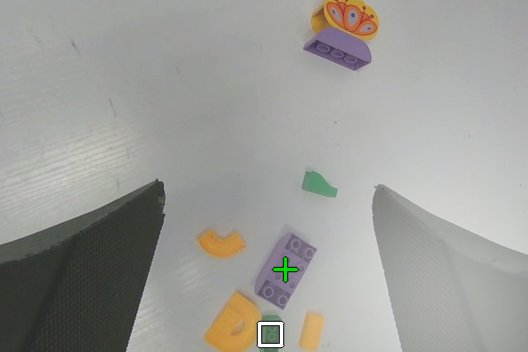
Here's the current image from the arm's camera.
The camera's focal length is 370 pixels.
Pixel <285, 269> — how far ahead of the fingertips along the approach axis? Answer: 0.045 meters
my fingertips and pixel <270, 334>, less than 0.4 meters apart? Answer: Yes
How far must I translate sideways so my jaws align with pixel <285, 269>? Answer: Right: 0.009 meters
